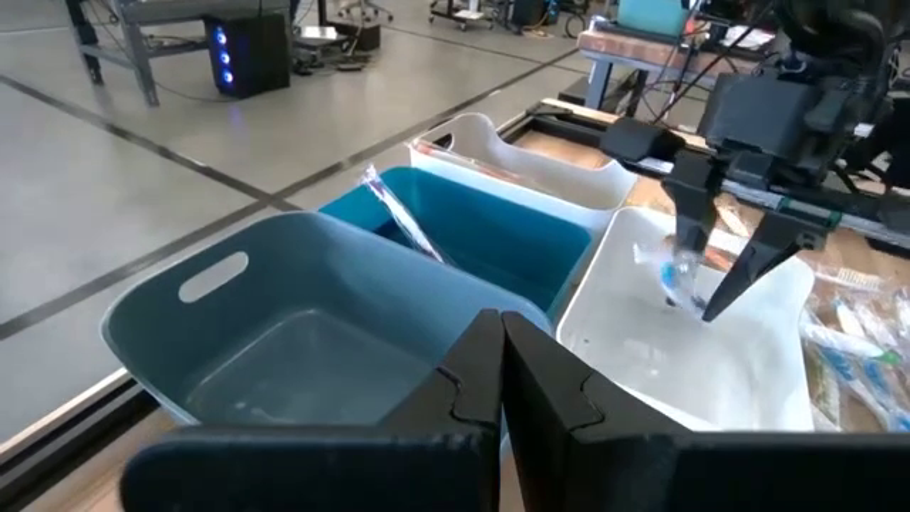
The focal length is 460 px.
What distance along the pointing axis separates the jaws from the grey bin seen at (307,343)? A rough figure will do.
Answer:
7 inches
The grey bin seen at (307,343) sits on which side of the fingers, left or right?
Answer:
left
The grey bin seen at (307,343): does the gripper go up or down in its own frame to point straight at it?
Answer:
down
